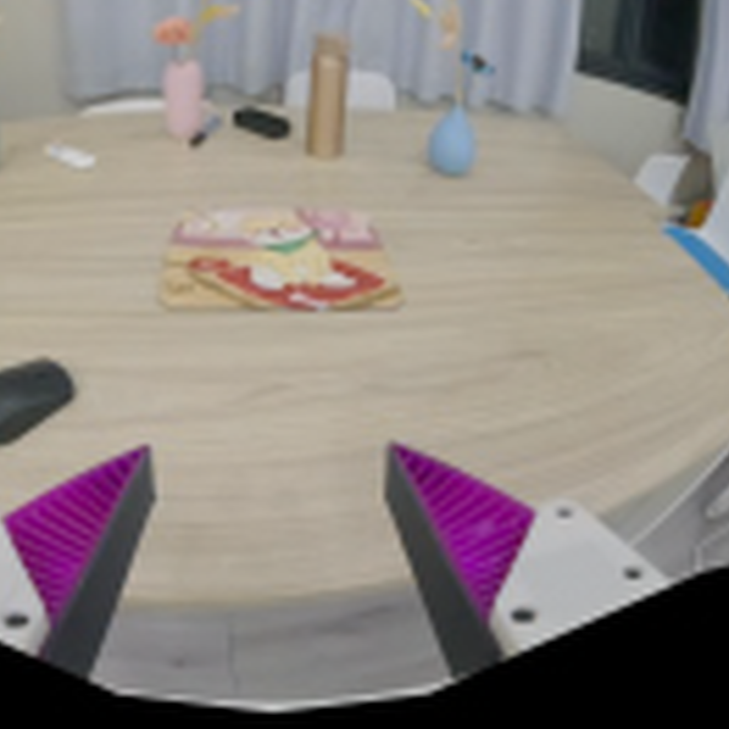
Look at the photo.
brown bottle position in the image = <331, 91>
3D distance between the spot at <531, 447> and the spot at <453, 598> (m) = 0.337
proximity winner the spot at <631, 208> vs the spot at <247, 364> = spot at <247, 364>
front-most of the light wooden round table seen at <264, 403>, the spot at <164, 13> = light wooden round table seen at <264, 403>
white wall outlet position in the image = white wall outlet not visible
